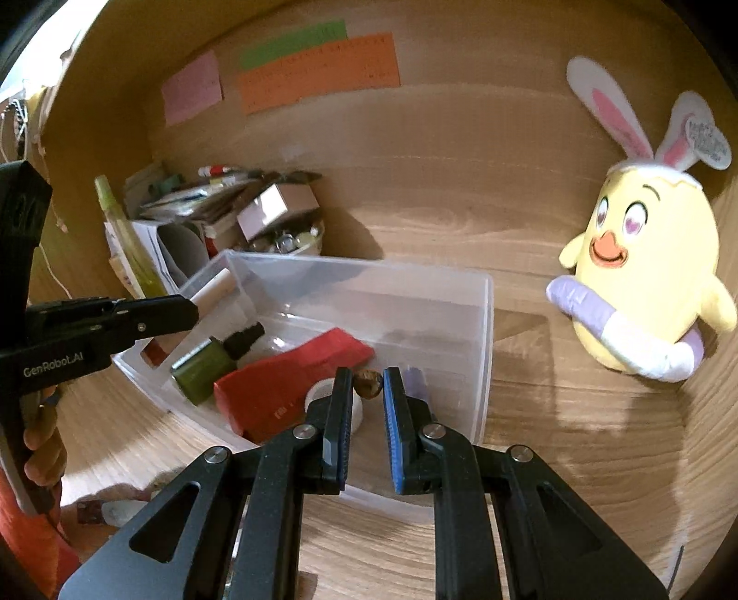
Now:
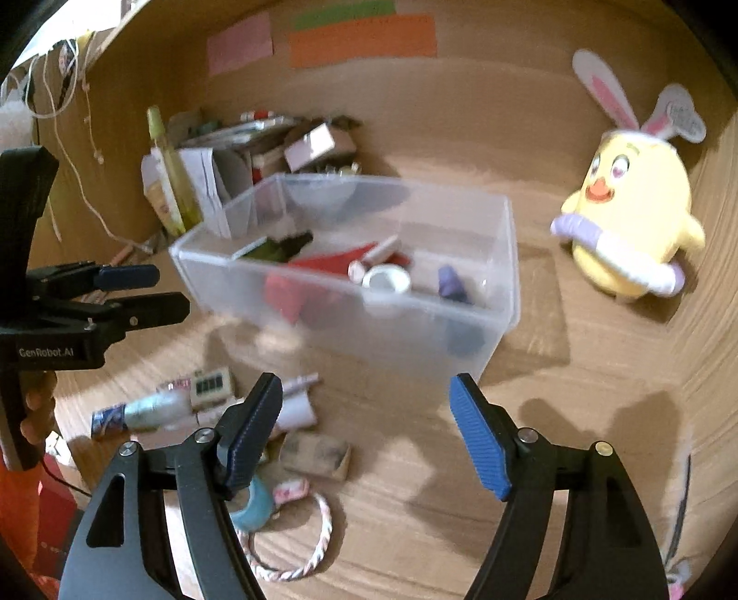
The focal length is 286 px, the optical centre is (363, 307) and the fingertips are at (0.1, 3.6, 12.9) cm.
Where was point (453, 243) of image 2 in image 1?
[425, 329]
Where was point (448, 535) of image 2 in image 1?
out of view
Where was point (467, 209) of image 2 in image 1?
[439, 292]
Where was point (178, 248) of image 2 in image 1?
[120, 359]
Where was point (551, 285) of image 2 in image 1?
[545, 369]
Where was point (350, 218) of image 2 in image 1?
[313, 288]
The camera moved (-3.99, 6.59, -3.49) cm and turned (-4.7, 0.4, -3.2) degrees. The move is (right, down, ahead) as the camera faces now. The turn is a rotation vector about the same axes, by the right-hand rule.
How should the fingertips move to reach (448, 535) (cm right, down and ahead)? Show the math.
In image 1: out of view, so can't triangulate
Depth by eye ≈ 11.2 cm
Right of the camera ≈ 4.6 cm
Down from the camera ≈ 12.3 cm
From the fingertips = (right, down, depth) − fingertips = (4.6, 12.3, 11.2) − (0.1, 3.6, 12.9) = (4.5, 8.7, -1.7) cm
Between the fingers? no
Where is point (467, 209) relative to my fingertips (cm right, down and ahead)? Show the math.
In image 1: (439, 292)
Lens distortion: too large to triangulate
Depth by eye ≈ 24.3 cm
Right of the camera ≈ 9.7 cm
Down from the camera ≈ -9.1 cm
From the fingertips = (right, down, depth) − fingertips = (9.7, -9.1, 24.3) − (0.1, 3.6, 12.9) = (9.6, -12.7, 11.4) cm
Between the fingers? no
